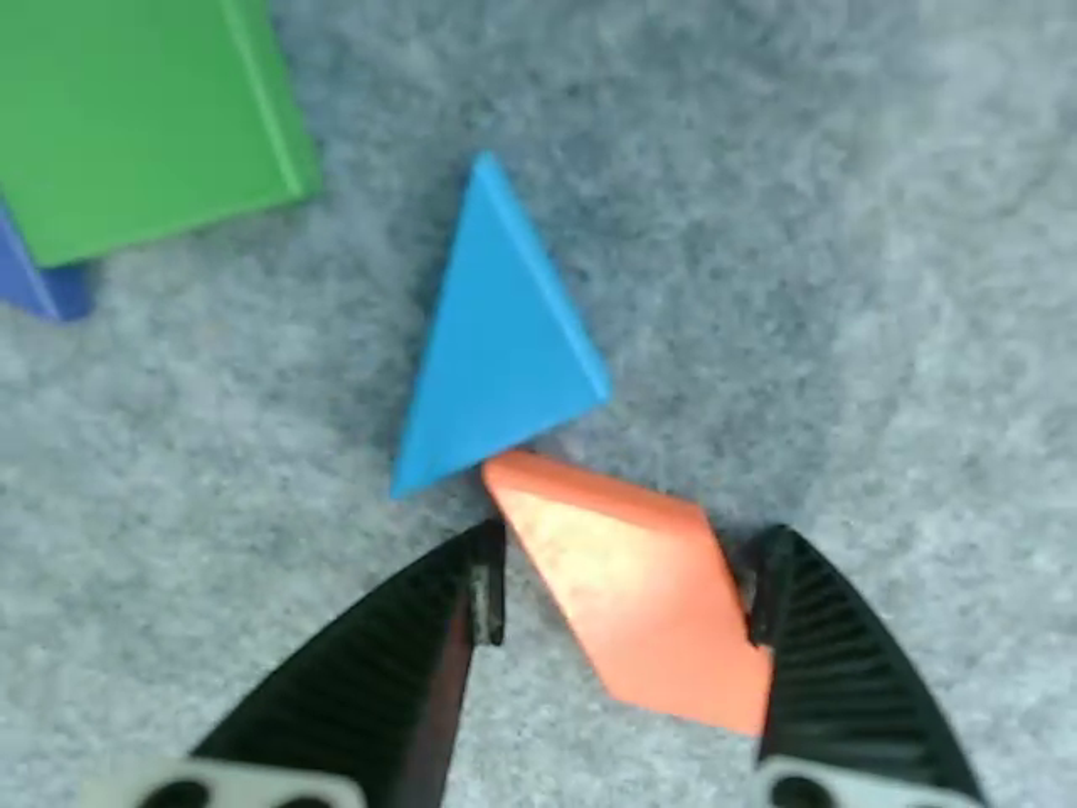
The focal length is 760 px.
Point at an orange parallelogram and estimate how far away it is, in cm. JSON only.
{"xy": [630, 559], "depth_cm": 10.9}
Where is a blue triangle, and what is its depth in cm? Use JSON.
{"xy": [510, 369], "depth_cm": 9.8}
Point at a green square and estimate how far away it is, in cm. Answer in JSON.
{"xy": [152, 122], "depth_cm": 8.4}
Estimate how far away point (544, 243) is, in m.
0.100
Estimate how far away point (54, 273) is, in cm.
9.5
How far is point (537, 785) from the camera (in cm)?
13.9
